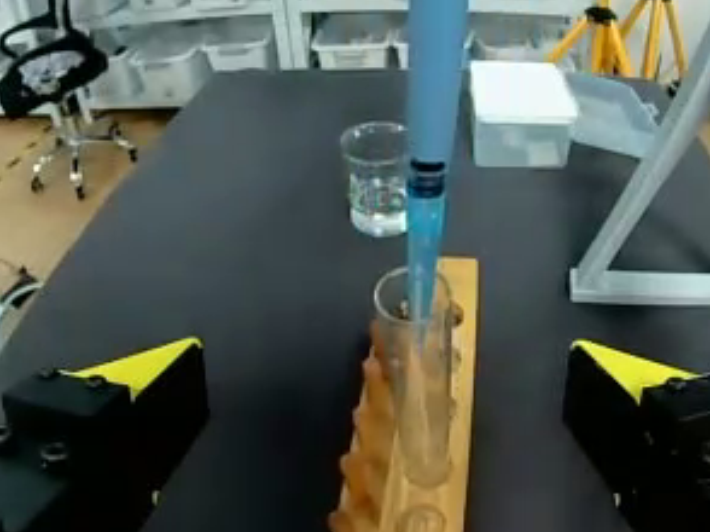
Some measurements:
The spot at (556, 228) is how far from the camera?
43.7cm

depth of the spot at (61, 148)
207.0cm

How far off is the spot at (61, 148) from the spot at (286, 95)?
192.3cm

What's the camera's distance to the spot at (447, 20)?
8.0cm

